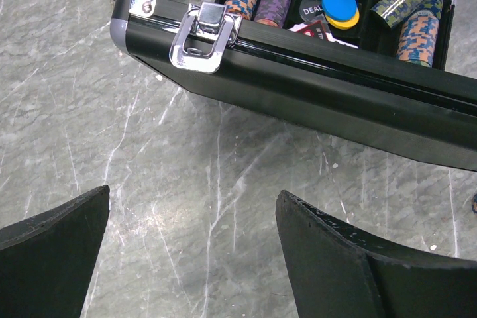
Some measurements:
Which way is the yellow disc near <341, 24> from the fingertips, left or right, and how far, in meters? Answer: right by 0.190 m
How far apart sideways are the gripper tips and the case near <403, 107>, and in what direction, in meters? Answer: right by 0.100 m
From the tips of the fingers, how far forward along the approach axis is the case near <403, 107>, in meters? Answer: roughly 0.023 m
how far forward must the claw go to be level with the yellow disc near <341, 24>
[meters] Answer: roughly 0.306 m
